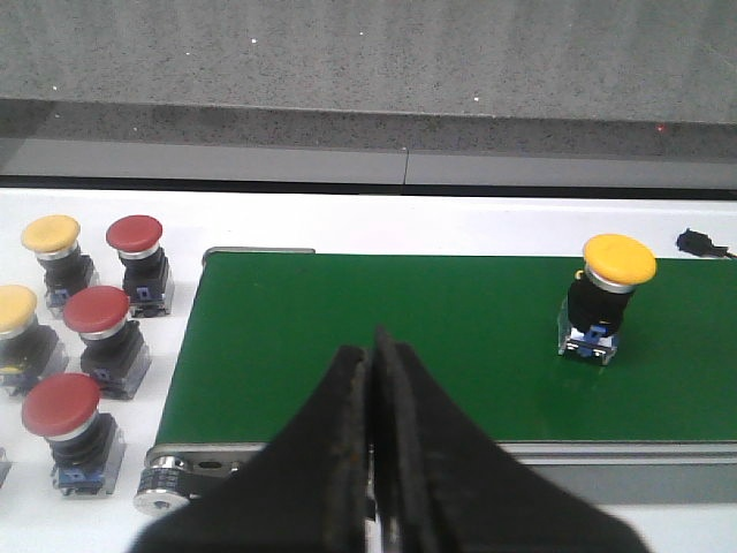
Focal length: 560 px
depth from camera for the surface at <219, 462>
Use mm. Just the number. 295
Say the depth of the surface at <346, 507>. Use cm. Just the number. 6
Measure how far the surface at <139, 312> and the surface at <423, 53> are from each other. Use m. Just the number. 0.40
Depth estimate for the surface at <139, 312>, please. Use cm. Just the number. 45
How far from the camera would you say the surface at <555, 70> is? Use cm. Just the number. 61
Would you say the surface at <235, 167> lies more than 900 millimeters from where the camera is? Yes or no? no
